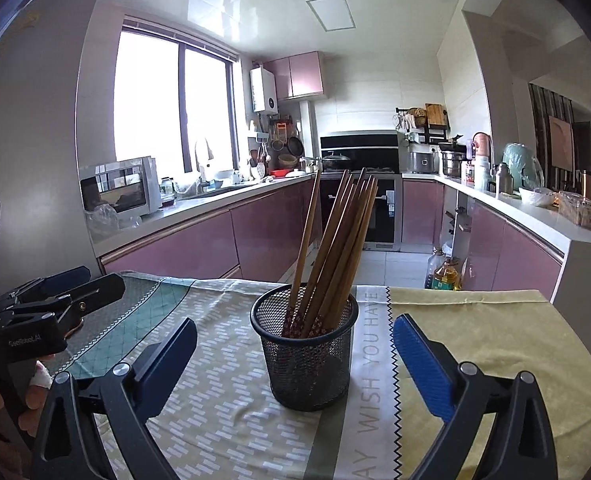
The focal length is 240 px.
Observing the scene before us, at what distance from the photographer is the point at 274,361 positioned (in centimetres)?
17.9

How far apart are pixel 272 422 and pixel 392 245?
93.13 inches

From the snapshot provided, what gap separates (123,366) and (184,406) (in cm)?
19.0

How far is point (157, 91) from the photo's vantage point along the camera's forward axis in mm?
1323

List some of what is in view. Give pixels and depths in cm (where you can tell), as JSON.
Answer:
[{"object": "black mesh holder", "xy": [308, 357]}, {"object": "microwave", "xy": [122, 187], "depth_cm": 76.3}, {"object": "patterned tablecloth", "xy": [469, 334], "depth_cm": 24.0}]

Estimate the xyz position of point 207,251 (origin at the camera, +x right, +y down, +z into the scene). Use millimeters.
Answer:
(-396, 47, 1044)

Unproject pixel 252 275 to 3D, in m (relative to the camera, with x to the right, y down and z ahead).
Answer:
(-0.258, 0.217, 1.445)

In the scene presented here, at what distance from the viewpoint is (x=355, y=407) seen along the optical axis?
0.18m

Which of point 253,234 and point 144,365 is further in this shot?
point 253,234

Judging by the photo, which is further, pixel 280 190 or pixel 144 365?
pixel 280 190

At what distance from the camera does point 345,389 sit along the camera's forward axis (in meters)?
0.20

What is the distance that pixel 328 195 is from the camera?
7.811 feet

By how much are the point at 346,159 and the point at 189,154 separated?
1536 mm

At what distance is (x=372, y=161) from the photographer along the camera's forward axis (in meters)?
2.47

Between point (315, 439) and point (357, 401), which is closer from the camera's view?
point (315, 439)

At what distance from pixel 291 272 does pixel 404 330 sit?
6.435 feet

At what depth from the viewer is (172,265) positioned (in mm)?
846

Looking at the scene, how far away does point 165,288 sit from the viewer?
0.42 metres
